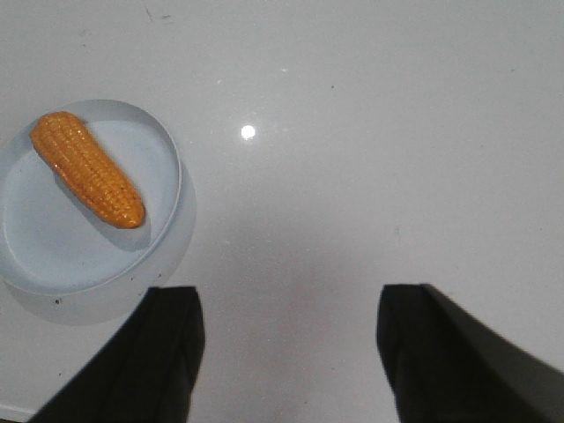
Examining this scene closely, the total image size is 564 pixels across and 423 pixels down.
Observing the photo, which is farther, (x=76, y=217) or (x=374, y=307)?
(x=76, y=217)

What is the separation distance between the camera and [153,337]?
8.9cm

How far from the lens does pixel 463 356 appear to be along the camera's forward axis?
0.081 metres

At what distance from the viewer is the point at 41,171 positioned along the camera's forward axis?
40.8cm

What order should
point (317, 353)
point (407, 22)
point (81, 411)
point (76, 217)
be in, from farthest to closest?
1. point (407, 22)
2. point (76, 217)
3. point (317, 353)
4. point (81, 411)

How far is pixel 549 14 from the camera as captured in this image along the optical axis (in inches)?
16.43

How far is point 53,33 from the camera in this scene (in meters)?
0.475

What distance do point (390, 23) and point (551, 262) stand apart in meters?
0.262

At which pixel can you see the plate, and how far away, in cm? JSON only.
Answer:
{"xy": [53, 251], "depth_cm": 37.8}

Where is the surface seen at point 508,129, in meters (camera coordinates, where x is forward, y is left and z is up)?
(0.379, -0.199, 0.062)

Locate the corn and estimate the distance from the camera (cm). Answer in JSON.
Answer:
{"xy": [87, 167], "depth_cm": 35.9}

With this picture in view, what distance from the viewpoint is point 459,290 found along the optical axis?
33.5 cm

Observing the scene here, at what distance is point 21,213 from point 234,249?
19.9cm

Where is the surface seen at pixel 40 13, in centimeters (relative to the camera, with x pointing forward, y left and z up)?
(48.8, 26.6, 20.9)

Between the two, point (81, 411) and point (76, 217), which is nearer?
point (81, 411)

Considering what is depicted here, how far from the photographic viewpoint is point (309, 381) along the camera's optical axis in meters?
0.324

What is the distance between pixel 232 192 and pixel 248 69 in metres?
0.132

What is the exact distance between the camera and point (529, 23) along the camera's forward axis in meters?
0.416

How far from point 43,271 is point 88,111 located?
15.4 centimetres
